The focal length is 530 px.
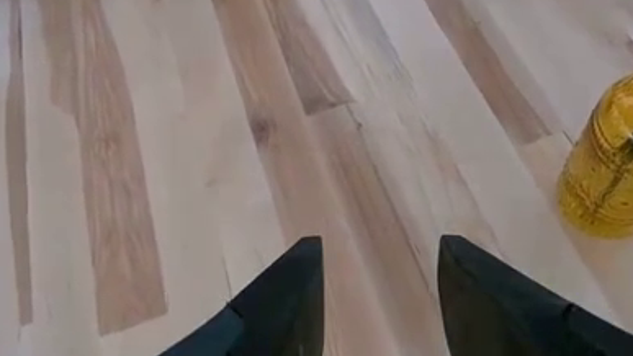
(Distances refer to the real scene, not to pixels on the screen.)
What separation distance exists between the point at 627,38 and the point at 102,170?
42.8 centimetres

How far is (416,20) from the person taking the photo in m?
0.446

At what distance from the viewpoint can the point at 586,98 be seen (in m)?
0.386

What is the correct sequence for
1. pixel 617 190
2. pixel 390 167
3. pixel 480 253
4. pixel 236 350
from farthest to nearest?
pixel 390 167 > pixel 617 190 > pixel 480 253 > pixel 236 350

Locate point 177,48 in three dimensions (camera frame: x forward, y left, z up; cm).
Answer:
(46.8, 12.3, 11.5)

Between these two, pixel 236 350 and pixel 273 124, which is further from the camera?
pixel 273 124

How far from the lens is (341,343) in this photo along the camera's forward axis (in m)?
0.326

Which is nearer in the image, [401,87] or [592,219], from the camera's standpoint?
[592,219]

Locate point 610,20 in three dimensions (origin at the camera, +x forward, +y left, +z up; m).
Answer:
(0.417, -0.240, 0.128)

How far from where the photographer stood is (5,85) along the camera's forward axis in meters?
0.475

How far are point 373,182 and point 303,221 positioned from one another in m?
0.057

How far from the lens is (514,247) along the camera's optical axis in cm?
34.0

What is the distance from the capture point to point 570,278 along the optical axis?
0.325 meters

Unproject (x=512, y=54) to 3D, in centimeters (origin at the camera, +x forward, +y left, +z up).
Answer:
(41.5, -15.8, 9.9)

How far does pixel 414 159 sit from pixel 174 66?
0.225 meters

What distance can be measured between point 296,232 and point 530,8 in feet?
0.897

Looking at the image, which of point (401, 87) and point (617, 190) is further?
point (401, 87)

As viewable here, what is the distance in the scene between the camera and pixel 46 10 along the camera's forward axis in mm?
518

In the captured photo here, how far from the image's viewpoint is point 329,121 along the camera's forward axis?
0.408 m

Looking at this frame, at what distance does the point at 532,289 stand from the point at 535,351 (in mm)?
16

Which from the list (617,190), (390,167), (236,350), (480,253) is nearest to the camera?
(236,350)

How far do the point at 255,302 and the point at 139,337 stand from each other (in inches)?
11.96

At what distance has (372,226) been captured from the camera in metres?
0.361
